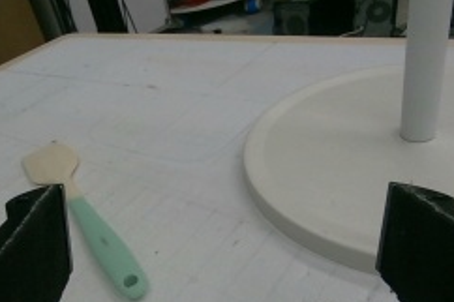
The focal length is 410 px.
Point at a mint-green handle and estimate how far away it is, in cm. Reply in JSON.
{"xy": [117, 261], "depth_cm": 21.9}
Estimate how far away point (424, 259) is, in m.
0.084
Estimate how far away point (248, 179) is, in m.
0.246
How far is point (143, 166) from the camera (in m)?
0.306
